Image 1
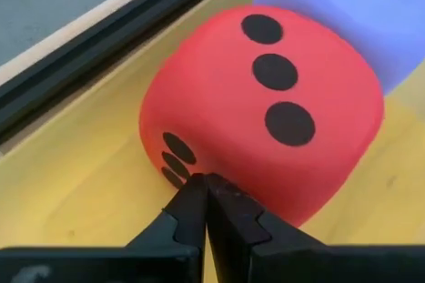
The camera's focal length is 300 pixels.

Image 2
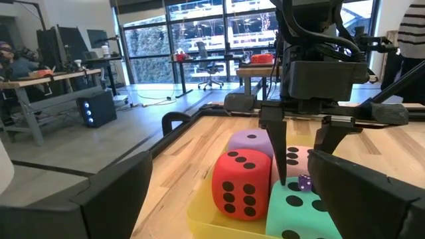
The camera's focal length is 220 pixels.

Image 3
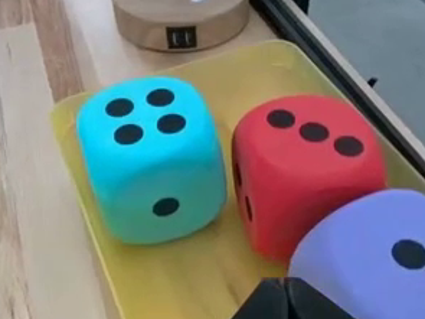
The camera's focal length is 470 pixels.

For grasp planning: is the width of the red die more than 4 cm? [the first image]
Yes
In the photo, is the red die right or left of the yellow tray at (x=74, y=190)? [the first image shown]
right
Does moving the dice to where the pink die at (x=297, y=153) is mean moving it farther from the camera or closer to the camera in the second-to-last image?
farther
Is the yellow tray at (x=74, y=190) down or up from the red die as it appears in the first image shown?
down
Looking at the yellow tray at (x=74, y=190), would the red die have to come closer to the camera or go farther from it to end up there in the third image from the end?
farther
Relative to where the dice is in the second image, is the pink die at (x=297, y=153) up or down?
up
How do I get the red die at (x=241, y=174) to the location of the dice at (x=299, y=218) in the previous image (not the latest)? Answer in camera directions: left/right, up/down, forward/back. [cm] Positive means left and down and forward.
(-4.5, 2.2, -8.1)
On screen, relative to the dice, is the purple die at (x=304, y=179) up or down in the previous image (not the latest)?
up
